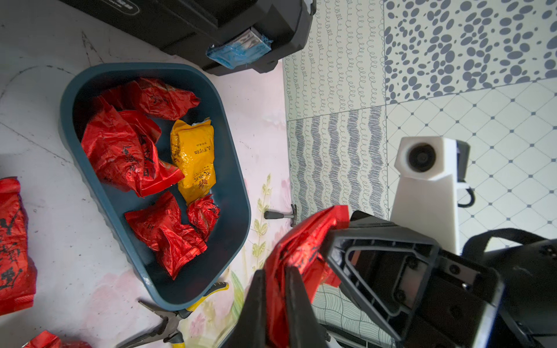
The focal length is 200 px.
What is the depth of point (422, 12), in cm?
45.9
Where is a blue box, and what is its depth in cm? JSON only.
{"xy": [231, 181], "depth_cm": 31.0}
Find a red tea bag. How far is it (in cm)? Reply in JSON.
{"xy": [301, 240], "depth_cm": 10.1}
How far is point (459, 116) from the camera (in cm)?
44.6
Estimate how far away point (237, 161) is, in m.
0.294
